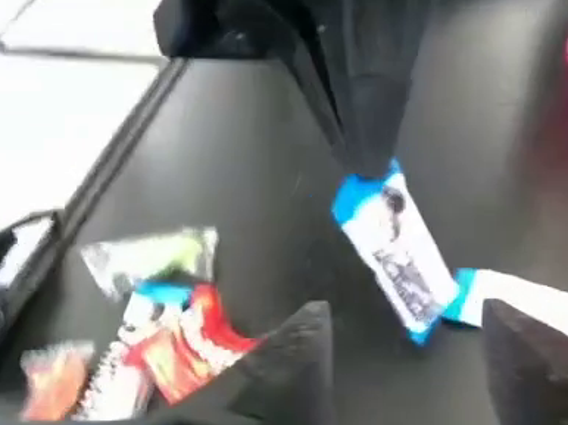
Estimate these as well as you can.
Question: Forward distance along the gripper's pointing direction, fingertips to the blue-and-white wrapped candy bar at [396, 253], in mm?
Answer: The blue-and-white wrapped candy bar at [396, 253]: 72 millimeters.

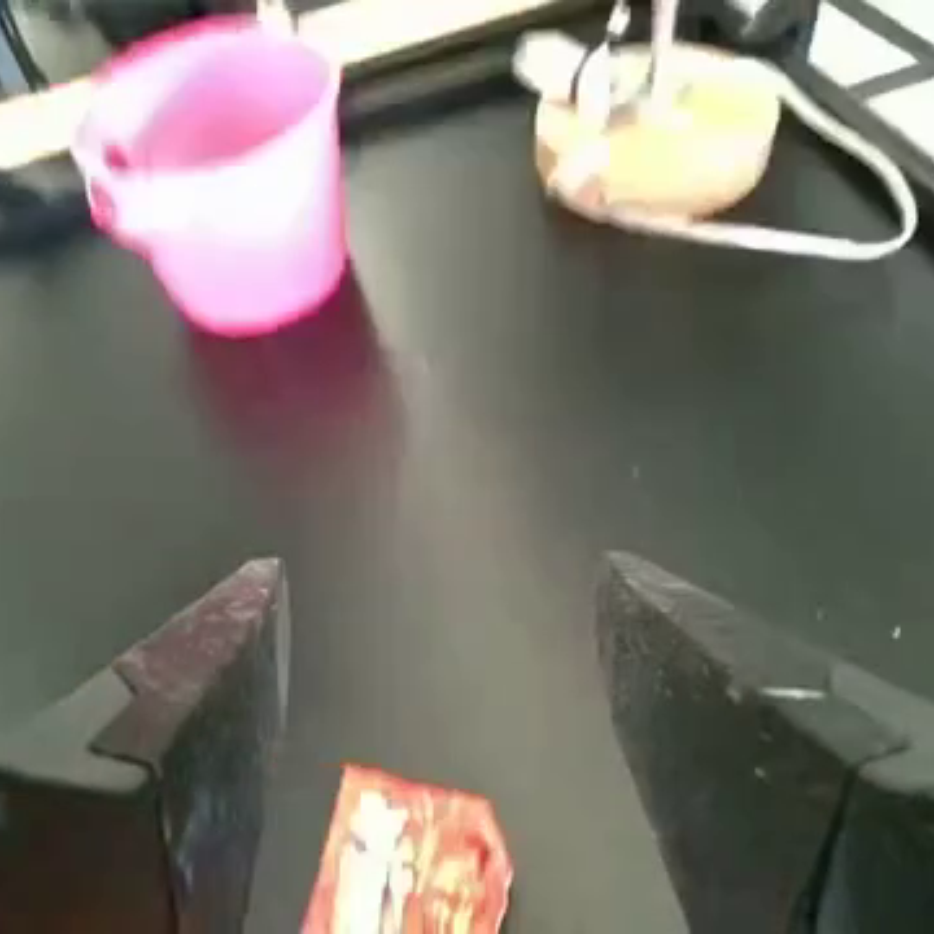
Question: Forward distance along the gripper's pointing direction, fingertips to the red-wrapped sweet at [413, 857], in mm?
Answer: The red-wrapped sweet at [413, 857]: 133 millimeters.

